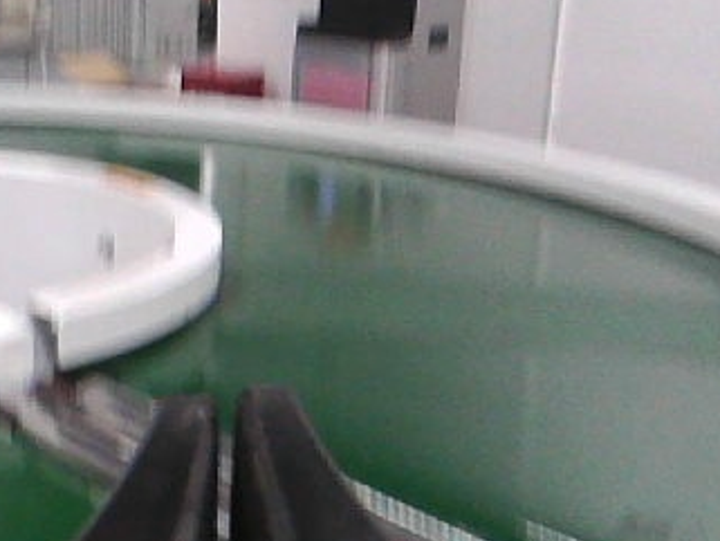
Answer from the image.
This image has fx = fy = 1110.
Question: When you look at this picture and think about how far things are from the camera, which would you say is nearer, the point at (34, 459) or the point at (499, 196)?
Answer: The point at (34, 459)

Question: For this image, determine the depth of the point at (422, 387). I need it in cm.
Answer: 72.7 centimeters

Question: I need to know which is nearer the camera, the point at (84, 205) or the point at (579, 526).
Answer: The point at (579, 526)

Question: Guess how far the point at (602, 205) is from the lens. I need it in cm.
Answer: 125.6 centimeters

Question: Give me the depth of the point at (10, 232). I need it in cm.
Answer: 109.1 centimeters

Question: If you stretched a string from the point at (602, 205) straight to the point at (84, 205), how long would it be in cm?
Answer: 56.6 centimeters

